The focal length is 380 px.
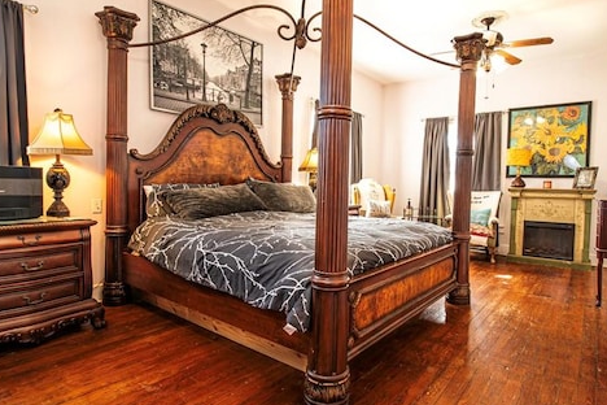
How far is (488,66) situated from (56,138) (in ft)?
11.5

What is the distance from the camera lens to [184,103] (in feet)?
12.2

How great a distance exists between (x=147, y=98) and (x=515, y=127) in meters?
4.91

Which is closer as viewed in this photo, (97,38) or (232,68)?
(97,38)

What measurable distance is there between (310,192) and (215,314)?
204 centimetres

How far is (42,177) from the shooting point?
259cm

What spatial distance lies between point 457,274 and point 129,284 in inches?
107

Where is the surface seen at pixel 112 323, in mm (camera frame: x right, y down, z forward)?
(-1338, 857, 2783)

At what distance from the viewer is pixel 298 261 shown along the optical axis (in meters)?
1.89

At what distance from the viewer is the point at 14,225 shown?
7.66 feet

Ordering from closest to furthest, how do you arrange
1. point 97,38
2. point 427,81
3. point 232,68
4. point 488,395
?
1. point 488,395
2. point 97,38
3. point 232,68
4. point 427,81

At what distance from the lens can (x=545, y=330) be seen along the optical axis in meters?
2.61

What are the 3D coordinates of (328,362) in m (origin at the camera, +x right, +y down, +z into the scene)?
(0.12, 0.72, 1.69)

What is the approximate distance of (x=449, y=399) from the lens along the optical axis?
1.79 metres

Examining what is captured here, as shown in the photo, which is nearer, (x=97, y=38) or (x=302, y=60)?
(x=97, y=38)

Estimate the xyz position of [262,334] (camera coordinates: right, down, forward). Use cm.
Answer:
(-21, 70, 204)

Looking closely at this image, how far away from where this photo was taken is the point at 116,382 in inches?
78.9

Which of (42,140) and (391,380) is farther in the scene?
(42,140)

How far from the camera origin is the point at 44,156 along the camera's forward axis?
2874 millimetres

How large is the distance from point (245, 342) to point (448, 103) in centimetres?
526

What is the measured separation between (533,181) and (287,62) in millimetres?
3863

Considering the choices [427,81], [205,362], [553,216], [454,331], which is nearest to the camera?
[205,362]

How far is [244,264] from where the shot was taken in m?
2.07
